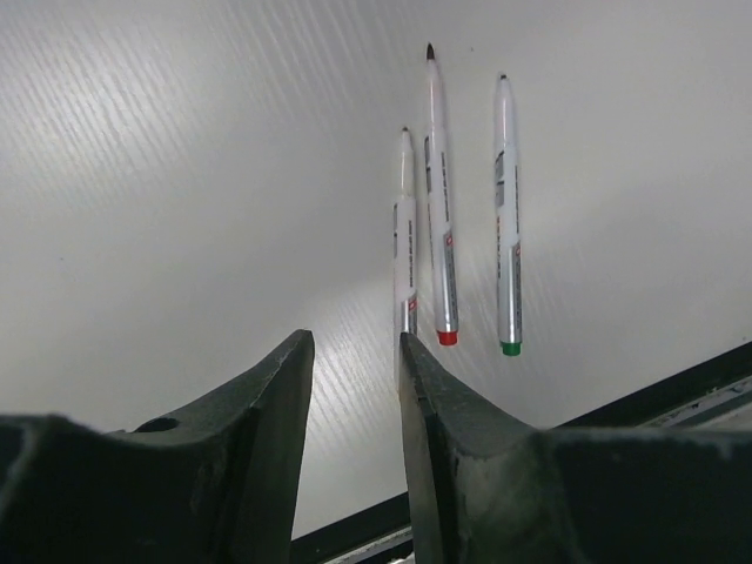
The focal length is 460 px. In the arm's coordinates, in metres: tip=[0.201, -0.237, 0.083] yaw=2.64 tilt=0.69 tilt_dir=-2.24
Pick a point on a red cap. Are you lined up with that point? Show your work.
Red cap: at (448, 340)
Going straight down, the gripper lands at: (359, 296)
Error right in the image ≈ 0.043 m
Error up in the image ≈ -0.022 m
Image right, in the arm's axes = (cos(yaw), sin(yaw)) = (cos(2.64), sin(2.64)) = (-0.877, 0.481)
Image up, in the arm's axes = (-sin(yaw), cos(yaw)) = (-0.481, -0.877)
Move = error right × image right + error up × image up = 0.043 × (-0.877, 0.481) + (-0.022) × (-0.481, -0.877) = (-0.027, 0.040) m
Target = tip + move = (0.201, -0.237) + (-0.027, 0.040) = (0.174, -0.197) m
Length of the move = √((-0.027)² + 0.040²) = 0.048 m
Lined up (within 0.02 m)? 0.048 ≥ 0.02, so no
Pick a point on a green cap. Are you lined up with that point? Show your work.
Green cap: at (510, 349)
Going straight down, the gripper lands at: (359, 296)
Error right in the image ≈ 0.073 m
Error up in the image ≈ -0.027 m
Image right, in the arm's axes = (cos(yaw), sin(yaw)) = (cos(2.64), sin(2.64)) = (-0.877, 0.481)
Image up, in the arm's axes = (-sin(yaw), cos(yaw)) = (-0.481, -0.877)
Move = error right × image right + error up × image up = 0.073 × (-0.877, 0.481) + (-0.027) × (-0.481, -0.877) = (-0.051, 0.059) m
Target = tip + move = (0.201, -0.237) + (-0.051, 0.059) = (0.150, -0.178) m
Length of the move = √((-0.051)² + 0.059²) = 0.078 m
Lined up (within 0.02 m)? 0.078 ≥ 0.02, so no
